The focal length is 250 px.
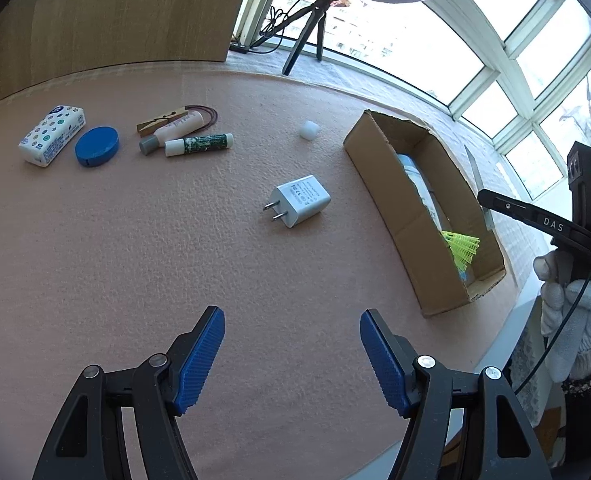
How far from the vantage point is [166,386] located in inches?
2.40

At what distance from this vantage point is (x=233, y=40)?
394 mm

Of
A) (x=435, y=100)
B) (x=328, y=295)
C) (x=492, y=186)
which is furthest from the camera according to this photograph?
(x=435, y=100)

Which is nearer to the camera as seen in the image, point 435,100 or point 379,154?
point 379,154

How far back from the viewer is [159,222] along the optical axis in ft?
0.592

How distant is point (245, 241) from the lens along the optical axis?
202 millimetres

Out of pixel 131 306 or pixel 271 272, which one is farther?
pixel 271 272

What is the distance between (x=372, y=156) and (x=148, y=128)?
0.253m

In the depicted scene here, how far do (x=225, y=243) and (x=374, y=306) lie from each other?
0.146 metres

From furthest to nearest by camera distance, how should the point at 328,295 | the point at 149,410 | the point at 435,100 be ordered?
the point at 435,100 → the point at 328,295 → the point at 149,410

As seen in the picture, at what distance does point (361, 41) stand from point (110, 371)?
2.655ft

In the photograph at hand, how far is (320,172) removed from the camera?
27.8 cm

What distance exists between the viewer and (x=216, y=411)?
0.438 ft

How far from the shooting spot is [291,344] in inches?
6.95

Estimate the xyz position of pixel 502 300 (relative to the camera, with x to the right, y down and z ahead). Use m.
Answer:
(0.391, 0.112, 0.339)

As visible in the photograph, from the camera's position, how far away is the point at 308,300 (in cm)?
19.9

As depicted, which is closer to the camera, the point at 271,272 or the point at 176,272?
the point at 176,272

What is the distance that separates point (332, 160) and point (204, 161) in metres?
0.155

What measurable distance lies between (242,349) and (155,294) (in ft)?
0.241

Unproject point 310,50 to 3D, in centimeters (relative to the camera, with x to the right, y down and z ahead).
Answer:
(3.8, -46.9, 48.4)

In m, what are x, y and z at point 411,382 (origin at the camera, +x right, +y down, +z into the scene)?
(0.037, 0.045, 0.063)

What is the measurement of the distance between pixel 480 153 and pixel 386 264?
3.073 feet

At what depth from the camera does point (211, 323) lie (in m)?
0.096
